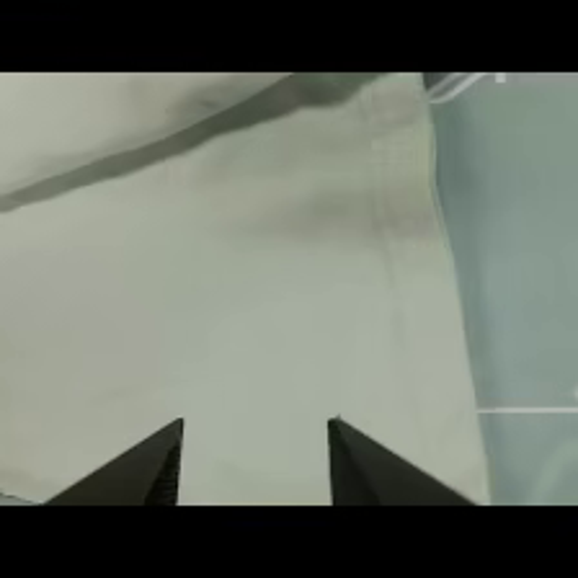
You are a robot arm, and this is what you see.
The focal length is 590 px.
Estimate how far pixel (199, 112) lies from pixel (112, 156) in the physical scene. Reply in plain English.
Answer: Taking depth into account, pixel (112, 156) and pixel (199, 112) are 0.053 m apart.
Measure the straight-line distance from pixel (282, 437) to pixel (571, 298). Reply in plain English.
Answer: Measured in 3D, the distance from pixel (282, 437) to pixel (571, 298) is 0.139 m.
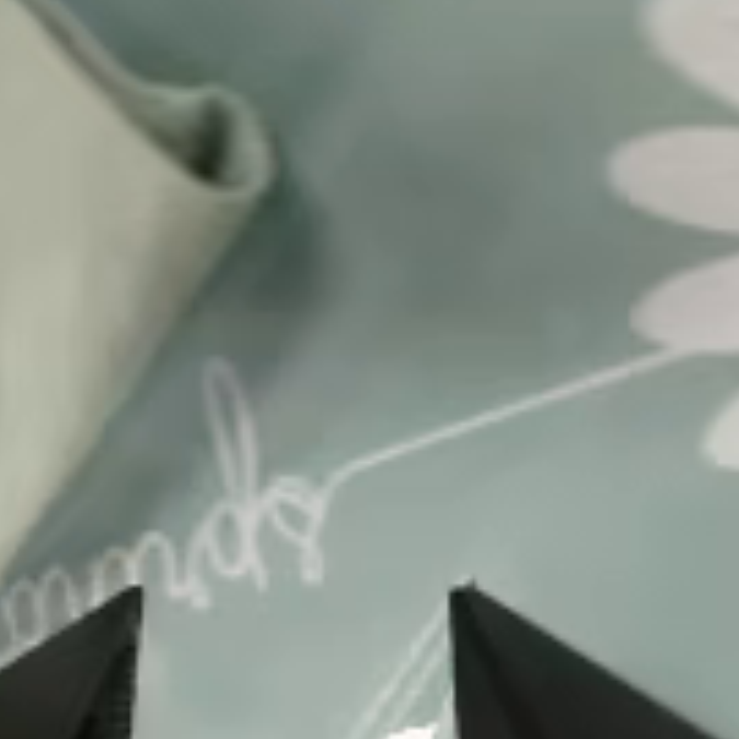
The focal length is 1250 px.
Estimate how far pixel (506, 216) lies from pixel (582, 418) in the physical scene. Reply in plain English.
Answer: Taking depth into account, pixel (582, 418) and pixel (506, 216) are 0.036 m apart.
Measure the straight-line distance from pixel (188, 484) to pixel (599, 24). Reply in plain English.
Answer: Measured in 3D, the distance from pixel (188, 484) to pixel (599, 24) is 0.120 m.
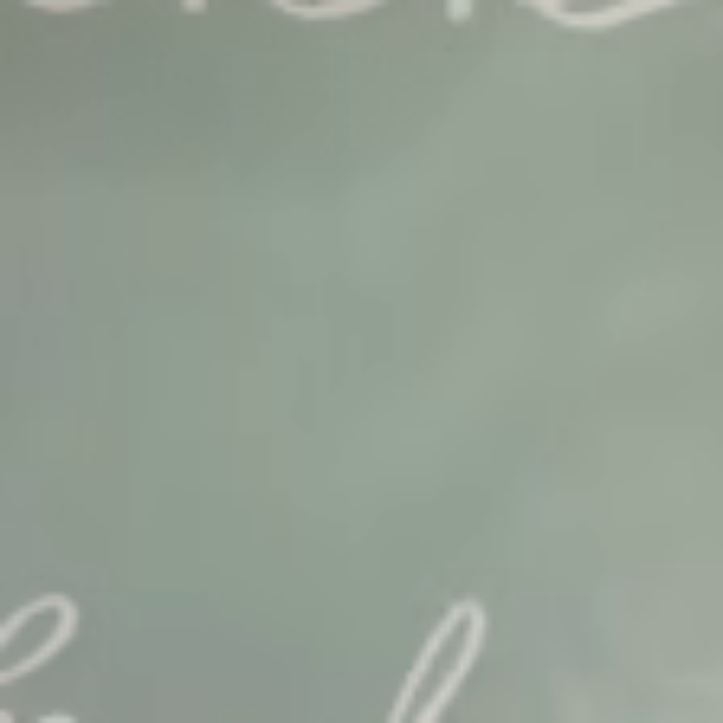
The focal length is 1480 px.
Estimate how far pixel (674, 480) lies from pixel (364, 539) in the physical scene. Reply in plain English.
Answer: Taking depth into account, pixel (364, 539) and pixel (674, 480) are 0.050 m apart.
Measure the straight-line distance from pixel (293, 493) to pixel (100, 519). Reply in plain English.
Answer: Measured in 3D, the distance from pixel (293, 493) to pixel (100, 519) is 0.033 m.
